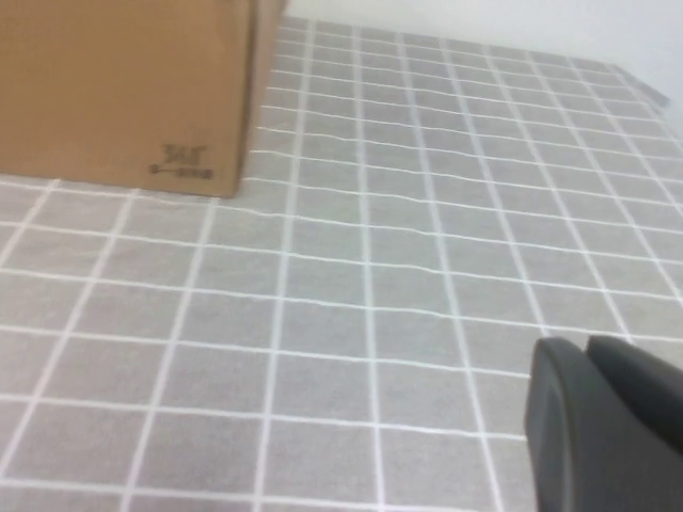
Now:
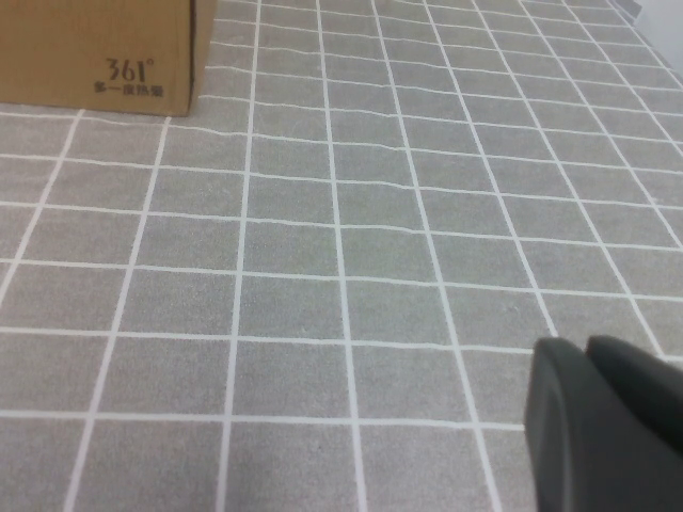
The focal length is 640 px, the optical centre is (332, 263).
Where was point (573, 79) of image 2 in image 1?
[604, 171]
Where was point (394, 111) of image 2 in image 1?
[428, 198]
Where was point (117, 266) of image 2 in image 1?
[160, 341]
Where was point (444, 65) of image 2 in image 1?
[477, 154]
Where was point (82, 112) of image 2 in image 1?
[137, 191]
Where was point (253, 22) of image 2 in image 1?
[297, 110]
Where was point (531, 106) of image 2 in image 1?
[562, 197]
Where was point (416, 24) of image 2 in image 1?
[452, 114]
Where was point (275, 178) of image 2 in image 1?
[312, 260]
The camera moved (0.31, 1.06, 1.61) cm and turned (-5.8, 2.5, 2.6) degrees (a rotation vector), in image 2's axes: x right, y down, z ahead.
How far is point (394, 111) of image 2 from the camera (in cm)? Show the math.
In image 1: (428, 198)
Lens distortion: small
Without the rotation = (428, 198) rotated by (5.8, -2.5, -2.6) degrees = (396, 128)
Parallax in y = 128 - 111 = 17 px
Pixels from centre = 128 - 263 = -135 px
Depth = (focal length × move down - pixels from centre × move ahead) / parallax = (640 × 1.06 - (-135) × 1.61) / 17 = (678.4 - (-217.35)) / 17 = 895.75 / 17 = 52.7 cm
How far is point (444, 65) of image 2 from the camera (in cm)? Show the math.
In image 1: (477, 154)
Lens distortion: small
Without the rotation = (477, 154) rotated by (5.8, -2.5, -2.6) degrees = (444, 81)
Parallax in y = 81 - 65 = 16 px
Pixels from centre = 81 - 263 = -182 px
Depth = (focal length × move down - pixels from centre × move ahead) / parallax = (640 × 1.06 - (-182) × 1.61) / 16 = (678.4 - (-293.02)) / 16 = 971.42 / 16 = 60.7 cm
